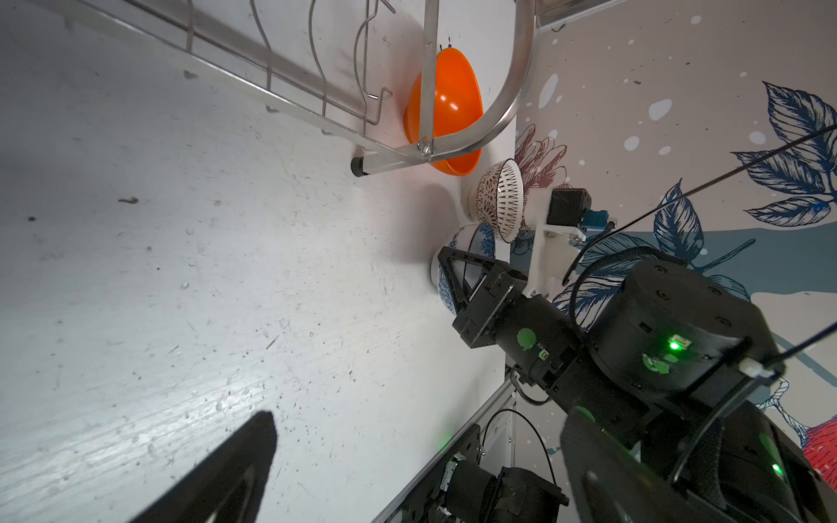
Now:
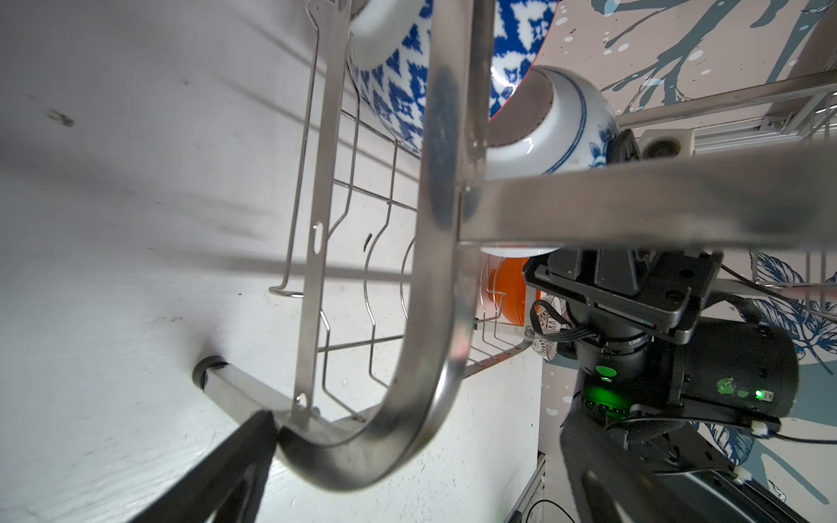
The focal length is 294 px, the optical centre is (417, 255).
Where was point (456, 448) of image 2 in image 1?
[353, 331]
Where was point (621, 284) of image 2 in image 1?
moved
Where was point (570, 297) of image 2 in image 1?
moved
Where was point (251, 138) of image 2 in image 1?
out of view
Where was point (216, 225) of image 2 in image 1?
out of view
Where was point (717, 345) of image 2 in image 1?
moved
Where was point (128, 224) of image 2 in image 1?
out of view
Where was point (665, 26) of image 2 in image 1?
out of view
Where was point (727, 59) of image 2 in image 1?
out of view
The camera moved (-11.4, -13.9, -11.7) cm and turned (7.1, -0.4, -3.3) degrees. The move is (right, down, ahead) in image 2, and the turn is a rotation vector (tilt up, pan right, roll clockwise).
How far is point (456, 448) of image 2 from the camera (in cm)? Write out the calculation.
Same point in image 1: (353, 331)
Lens distortion: small, but non-square pixels can throw off triangulation
Depth: about 38.2 cm
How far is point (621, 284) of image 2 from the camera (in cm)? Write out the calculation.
Same point in image 1: it moved, so can't triangulate
Depth: about 16.7 cm
